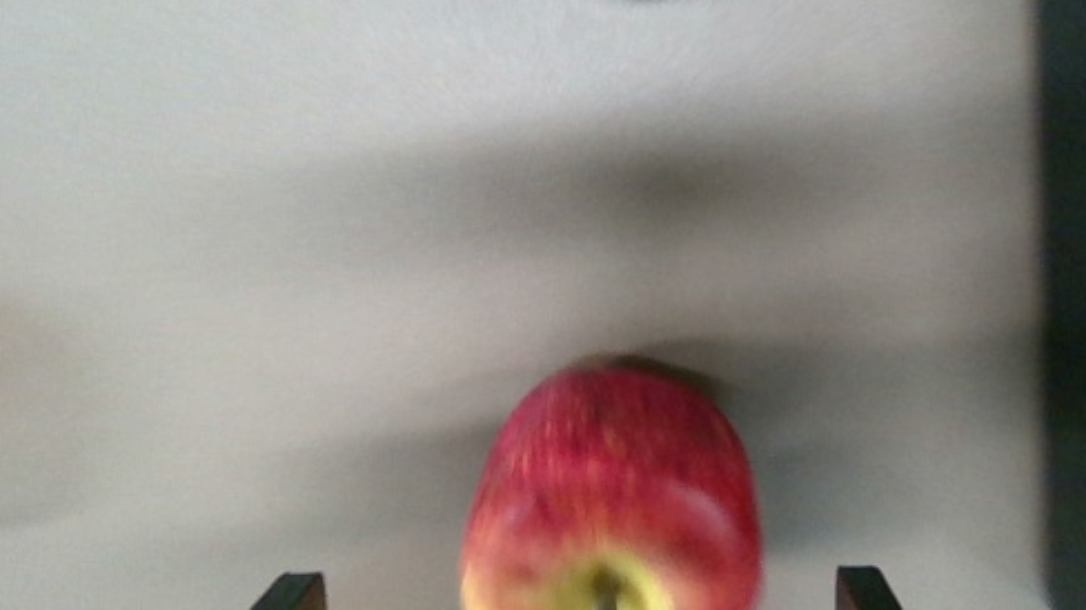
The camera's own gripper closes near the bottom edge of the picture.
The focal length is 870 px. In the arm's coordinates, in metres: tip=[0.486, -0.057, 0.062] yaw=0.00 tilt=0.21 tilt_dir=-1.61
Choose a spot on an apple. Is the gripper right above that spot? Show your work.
Apple: at (615, 539)
Spot straight below the gripper: (589, 561)
Offset right in the image ≈ 0.005 m
Offset up in the image ≈ 0.005 m
Image right, in the arm's axes = (cos(yaw), sin(yaw)) = (cos(0.00), sin(0.00)) = (1.000, 0.000)
Image up, in the arm's axes = (-sin(yaw), cos(yaw)) = (0.000, 1.000)
Move = offset right × image right + offset up × image up = 0.005 × (1.000, 0.000) + 0.005 × (0.000, 1.000) = (0.005, 0.005) m
New position = tip + move = (0.486, -0.057) + (0.005, 0.005) = (0.491, -0.052) m
Length of the move = √(0.005² + 0.005²) = 0.007 m
Lined up (within 0.02 m)? 0.007 < 0.02, so yes
